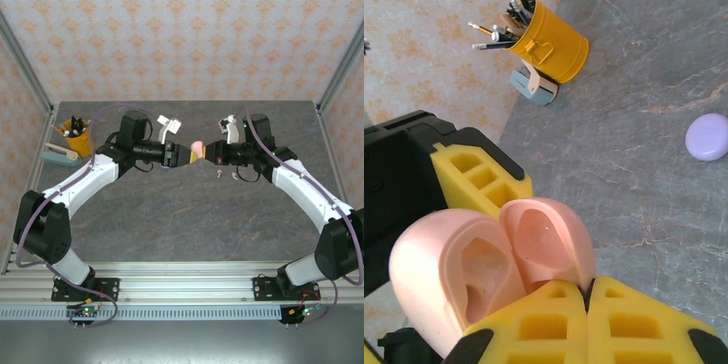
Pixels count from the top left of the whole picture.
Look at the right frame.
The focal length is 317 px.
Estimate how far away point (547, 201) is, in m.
0.077
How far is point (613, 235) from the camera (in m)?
0.387
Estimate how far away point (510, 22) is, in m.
0.493
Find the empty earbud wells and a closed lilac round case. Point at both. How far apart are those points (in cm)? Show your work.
Empty earbud wells: at (482, 269), depth ≈ 7.8 cm
Closed lilac round case: at (709, 137), depth ≈ 31.1 cm
Offset in the image plane ≈ 15.7 cm
Depth offset = 31.1 − 7.8 = 23.3 cm
Distance = √(offset in the image plane² + depth offset²) = √(15.7² + 23.3²) = 28.1 cm
